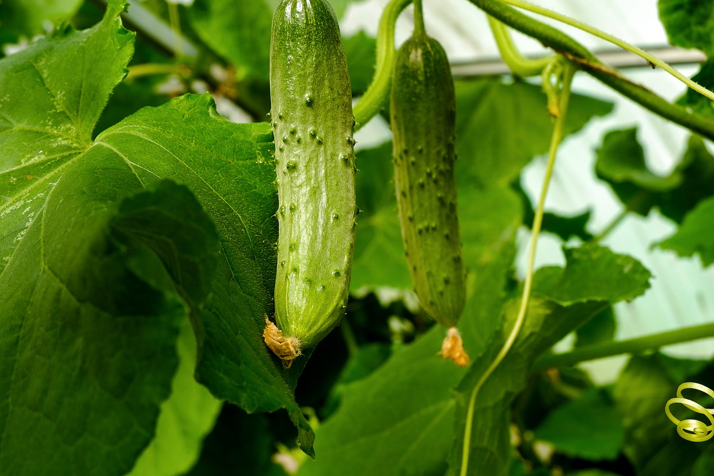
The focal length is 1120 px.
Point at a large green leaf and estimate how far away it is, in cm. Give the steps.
Location: (409, 396)
Endpoints: (338, 473), (515, 250)
Size in pixels = sqrt((515 - 338)**2 + (473 - 250)**2) = 285 px
Real size ~ 12.8 cm
Distance = focal length * real size / size in pixels = 1120 * 12.8 / 285 = 50.3 cm
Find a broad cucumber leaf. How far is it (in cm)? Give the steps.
Location: (527, 351)
Endpoints: (451, 472), (603, 252)
Size in pixels = sqrt((603 - 451)**2 + (472 - 252)**2) = 267 px
Real size ~ 10.4 cm
Distance = focal length * real size / size in pixels = 1120 * 10.4 / 267 = 43.6 cm
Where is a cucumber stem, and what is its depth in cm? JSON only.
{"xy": [383, 61], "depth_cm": 40.5}
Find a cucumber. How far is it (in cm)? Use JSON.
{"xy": [310, 170], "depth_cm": 33.2}
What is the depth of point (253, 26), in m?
0.628
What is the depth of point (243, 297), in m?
0.327
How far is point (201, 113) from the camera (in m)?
0.359
